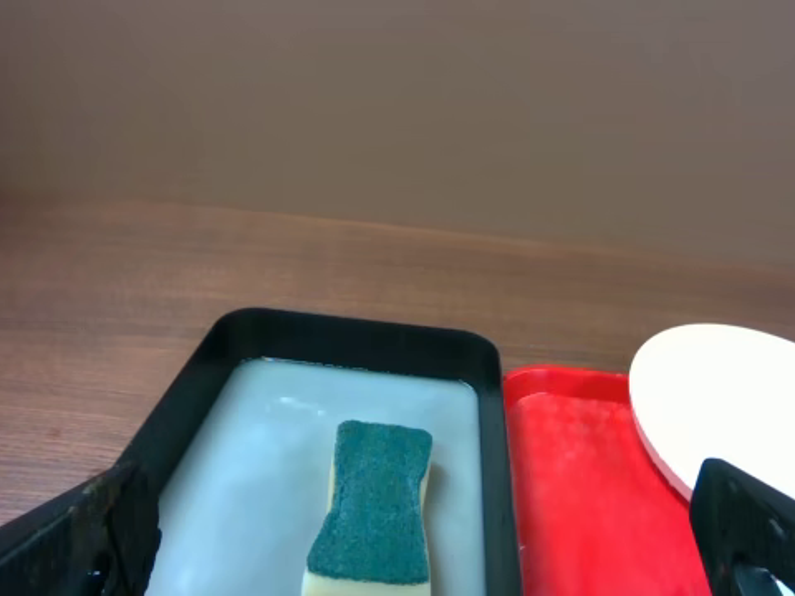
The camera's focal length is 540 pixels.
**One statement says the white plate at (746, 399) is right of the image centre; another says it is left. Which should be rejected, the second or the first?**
the second

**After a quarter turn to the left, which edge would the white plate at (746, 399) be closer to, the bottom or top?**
top

